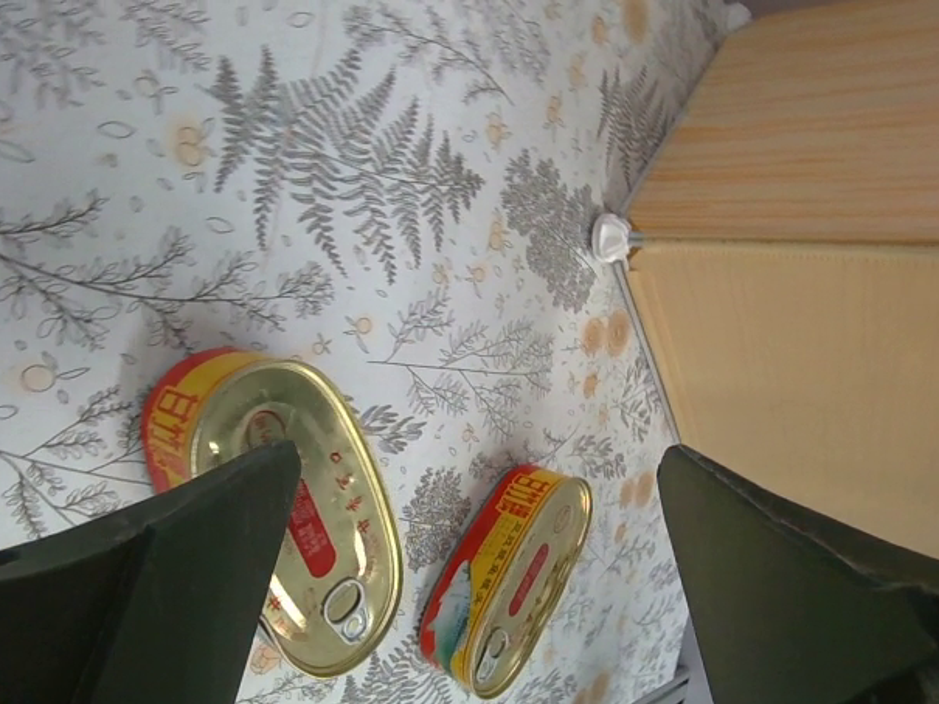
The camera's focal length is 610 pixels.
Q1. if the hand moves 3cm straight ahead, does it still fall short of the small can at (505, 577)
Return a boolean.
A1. true

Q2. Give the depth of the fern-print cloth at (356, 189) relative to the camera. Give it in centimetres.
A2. Looks like 27.6cm.

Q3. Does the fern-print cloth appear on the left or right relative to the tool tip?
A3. Confirmed: left.

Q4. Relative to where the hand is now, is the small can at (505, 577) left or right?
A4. That's right.

